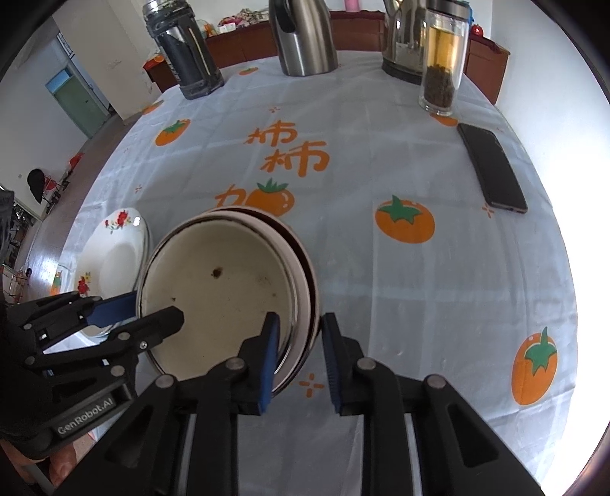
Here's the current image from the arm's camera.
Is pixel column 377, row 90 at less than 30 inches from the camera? yes
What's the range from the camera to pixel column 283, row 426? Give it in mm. 164
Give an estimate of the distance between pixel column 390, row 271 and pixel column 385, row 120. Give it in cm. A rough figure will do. 24
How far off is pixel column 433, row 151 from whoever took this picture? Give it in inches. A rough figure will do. 10
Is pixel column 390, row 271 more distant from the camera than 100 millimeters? yes
